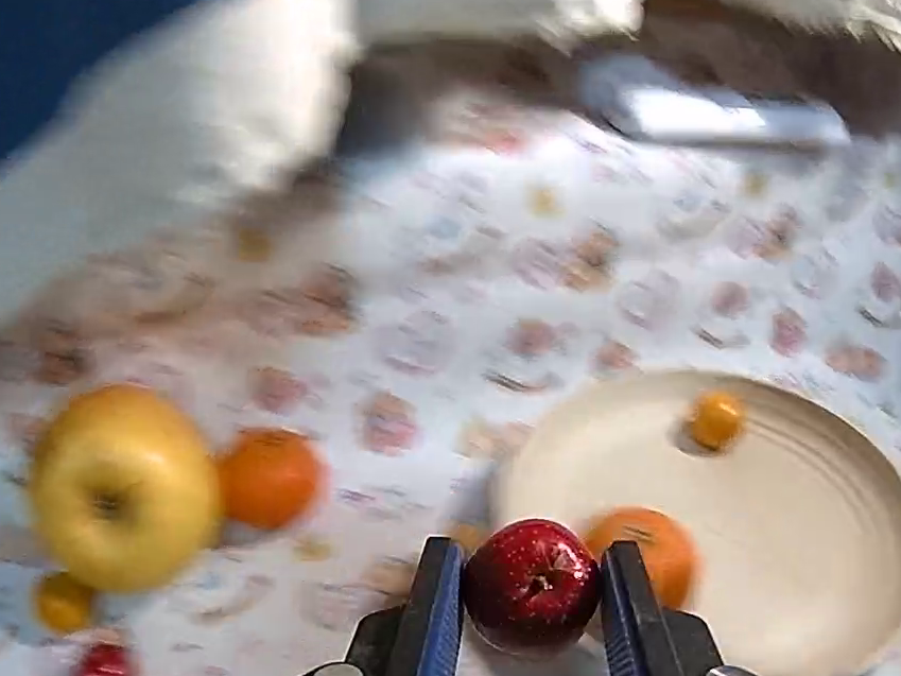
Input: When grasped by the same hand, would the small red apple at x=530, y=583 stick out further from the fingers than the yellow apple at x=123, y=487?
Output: No.
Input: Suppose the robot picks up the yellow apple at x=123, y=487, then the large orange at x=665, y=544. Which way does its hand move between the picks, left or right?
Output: Right.
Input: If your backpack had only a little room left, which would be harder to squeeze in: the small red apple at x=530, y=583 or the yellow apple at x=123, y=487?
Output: The yellow apple.
